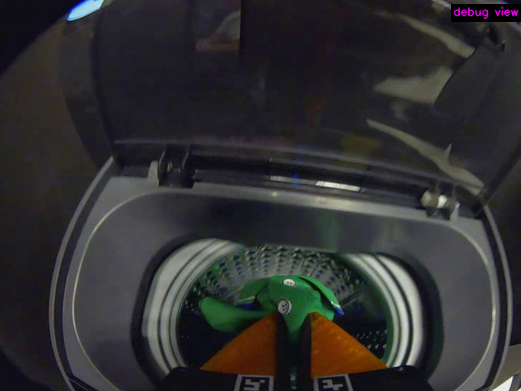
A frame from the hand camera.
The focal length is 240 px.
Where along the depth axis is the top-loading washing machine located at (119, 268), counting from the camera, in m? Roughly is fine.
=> It's roughly 0.15 metres from the lens.
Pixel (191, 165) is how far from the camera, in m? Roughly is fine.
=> Its depth is about 0.17 metres.
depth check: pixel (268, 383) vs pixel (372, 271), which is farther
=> Looks like pixel (372, 271).
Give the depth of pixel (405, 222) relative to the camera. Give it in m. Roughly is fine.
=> The depth is 0.14 metres.
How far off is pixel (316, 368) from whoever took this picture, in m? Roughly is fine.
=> About 0.07 metres.
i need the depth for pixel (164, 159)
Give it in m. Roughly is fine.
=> The depth is 0.16 metres.
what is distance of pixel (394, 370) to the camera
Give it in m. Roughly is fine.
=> Pixel (394, 370) sits about 0.05 metres away.
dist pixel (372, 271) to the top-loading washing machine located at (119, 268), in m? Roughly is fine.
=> I'd say 0.21 metres.
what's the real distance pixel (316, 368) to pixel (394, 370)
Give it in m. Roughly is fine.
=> I get 0.03 metres.
